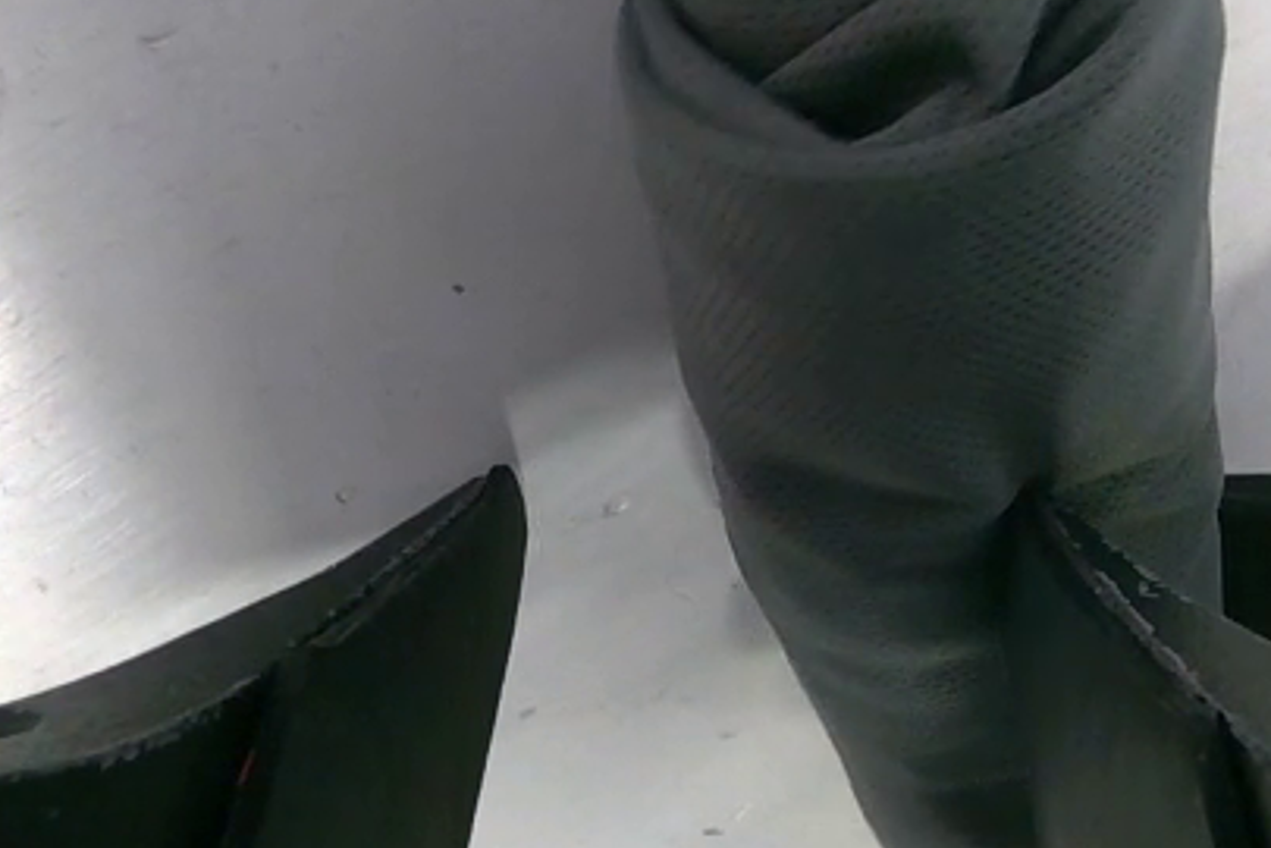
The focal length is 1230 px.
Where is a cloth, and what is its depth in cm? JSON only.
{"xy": [921, 36], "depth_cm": 10.7}
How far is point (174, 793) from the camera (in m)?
0.07
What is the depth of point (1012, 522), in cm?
14.0
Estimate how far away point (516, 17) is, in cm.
12.4
